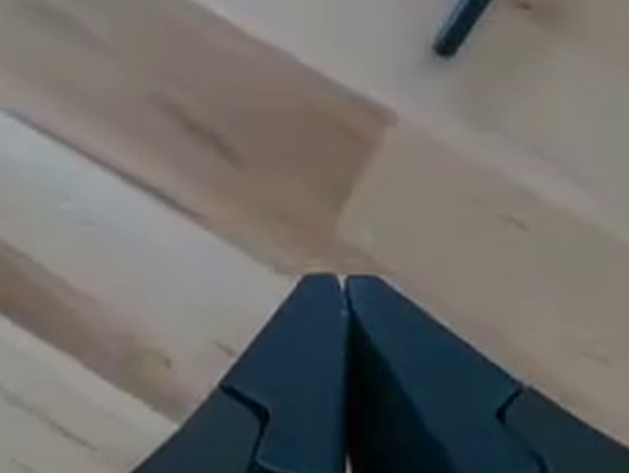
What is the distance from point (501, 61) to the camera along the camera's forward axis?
0.188 m

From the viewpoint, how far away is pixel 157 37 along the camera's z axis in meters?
0.195

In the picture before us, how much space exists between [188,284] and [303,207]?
0.033 metres

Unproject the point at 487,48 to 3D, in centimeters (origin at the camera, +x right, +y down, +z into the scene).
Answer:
(3.6, -4.0, 18.8)

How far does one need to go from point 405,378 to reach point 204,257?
13.0cm

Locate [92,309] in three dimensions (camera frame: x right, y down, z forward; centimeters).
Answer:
(-5.3, 1.7, 20.9)

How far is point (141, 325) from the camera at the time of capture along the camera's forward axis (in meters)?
0.209

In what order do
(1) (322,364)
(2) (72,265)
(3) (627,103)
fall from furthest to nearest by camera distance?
1. (2) (72,265)
2. (3) (627,103)
3. (1) (322,364)

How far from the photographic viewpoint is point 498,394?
7.6cm

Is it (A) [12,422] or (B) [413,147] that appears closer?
(B) [413,147]

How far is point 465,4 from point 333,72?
3.1cm

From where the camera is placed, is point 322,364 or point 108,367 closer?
point 322,364

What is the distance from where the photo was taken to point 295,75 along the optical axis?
0.634 ft

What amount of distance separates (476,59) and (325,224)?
0.048 meters

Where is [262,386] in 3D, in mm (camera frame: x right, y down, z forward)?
(-4, 12, 75)

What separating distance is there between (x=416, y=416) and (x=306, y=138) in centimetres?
12.8

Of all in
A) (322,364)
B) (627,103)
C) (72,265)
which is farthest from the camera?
(72,265)

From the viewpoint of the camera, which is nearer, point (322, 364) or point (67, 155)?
point (322, 364)

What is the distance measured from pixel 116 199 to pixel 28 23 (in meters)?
0.045

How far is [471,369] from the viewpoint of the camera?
8.0 centimetres

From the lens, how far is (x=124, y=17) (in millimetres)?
195

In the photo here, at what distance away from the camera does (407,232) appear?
0.197 m

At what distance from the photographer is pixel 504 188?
0.193 meters
